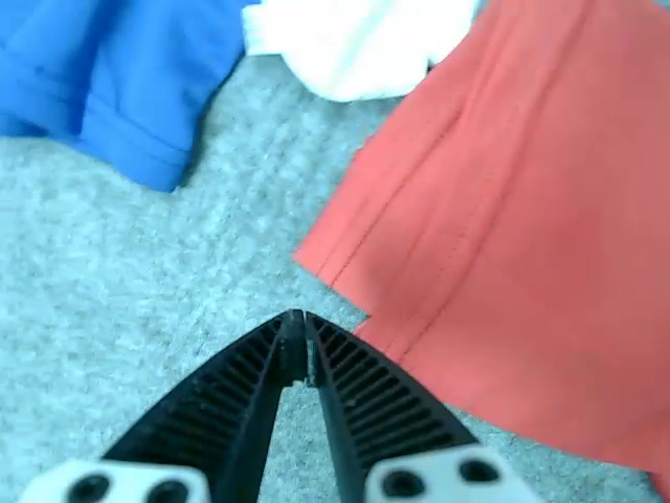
Pixel (204, 94) is how far from pixel (71, 476) (metres)? Digits only. 0.122
Pixel (345, 444) is how far from pixel (155, 391) (metres)? Digits only. 0.141
Pixel (487, 55) is how far from pixel (661, 184) (metres)? Digits only. 0.078
Along the viewing direction, how far away is pixel (487, 55) (metres)? Digits only. 0.160
Estimate how far from the lens pixel (661, 184) is. Report lengths in metres. Digits only. 0.169
Find the distance between pixel (155, 391) and the camera. Report lengths in metres. Digits only. 0.200
What distance is pixel (71, 476) from the camera at (metres)? Digits only. 0.072
what is distance of pixel (204, 94) to the camera
Report lengths in metres. Digits only. 0.160
